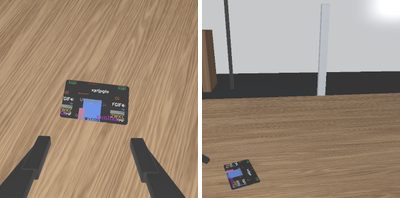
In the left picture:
Input: How far left or right should I steer the arm to line up with the card at x=95, y=102? Use a full sentence.
Output: The arm's lateral step to align the jaws with the card at x=95, y=102 is 0.6 centimeters to the right.
Input: If I'm looking through this camera, how far away is the card at x=95, y=102? Use a full sentence.
Output: Looking through the camera, the card at x=95, y=102 is about 22.9 centimeters away.
